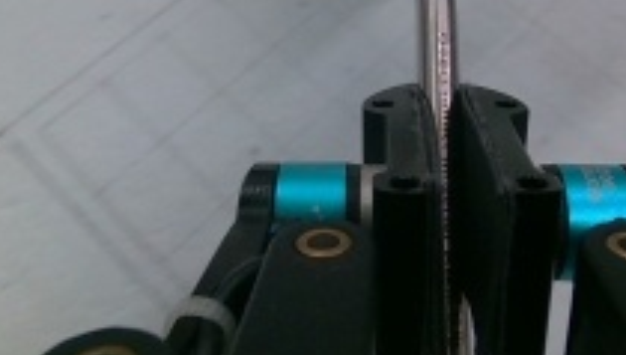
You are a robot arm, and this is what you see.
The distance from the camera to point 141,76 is 0.18 metres.
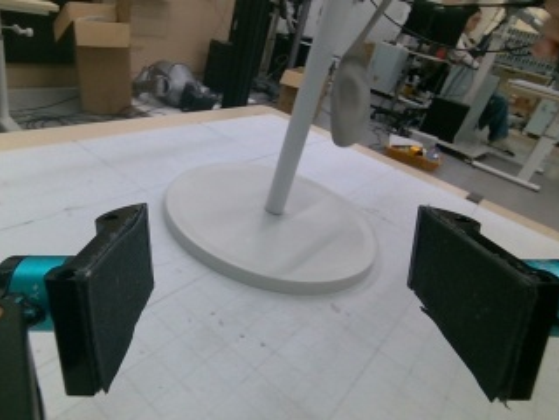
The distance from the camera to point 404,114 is 4.06 metres.
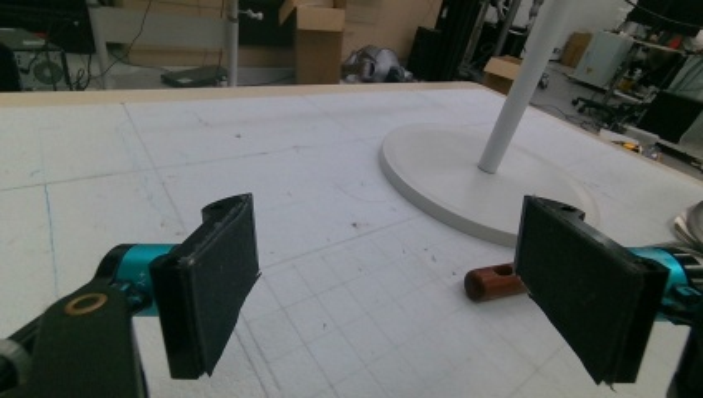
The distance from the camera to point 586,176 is 0.42 metres.
